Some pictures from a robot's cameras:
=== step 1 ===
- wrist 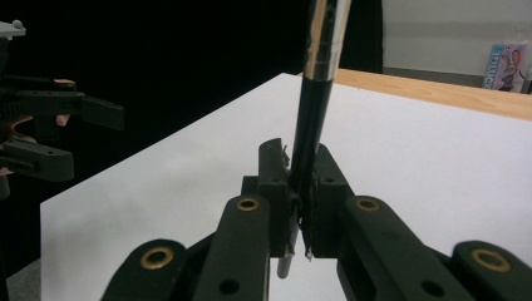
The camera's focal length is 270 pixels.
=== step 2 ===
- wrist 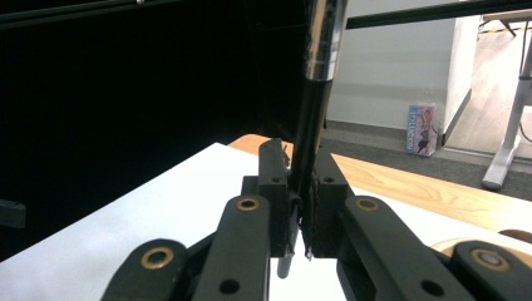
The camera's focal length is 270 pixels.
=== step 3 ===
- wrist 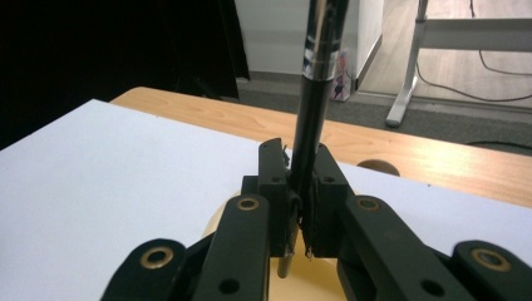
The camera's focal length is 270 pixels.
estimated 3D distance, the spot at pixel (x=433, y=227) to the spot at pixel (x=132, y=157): 14 inches.
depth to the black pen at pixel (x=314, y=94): 3 inches.
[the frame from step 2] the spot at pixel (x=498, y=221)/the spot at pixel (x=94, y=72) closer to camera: The spot at pixel (x=498, y=221).
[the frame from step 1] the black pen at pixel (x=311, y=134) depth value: 3 inches.
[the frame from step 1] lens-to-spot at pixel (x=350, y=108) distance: 16 inches.
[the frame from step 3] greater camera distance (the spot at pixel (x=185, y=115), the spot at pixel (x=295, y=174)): The spot at pixel (x=185, y=115).
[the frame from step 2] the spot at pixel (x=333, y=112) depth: 78 inches.
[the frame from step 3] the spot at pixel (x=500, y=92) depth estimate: 55 inches.
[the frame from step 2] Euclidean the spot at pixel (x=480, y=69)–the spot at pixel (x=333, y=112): 64 inches.
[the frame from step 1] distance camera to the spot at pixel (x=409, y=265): 2 inches.
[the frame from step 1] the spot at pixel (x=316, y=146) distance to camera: 3 inches.
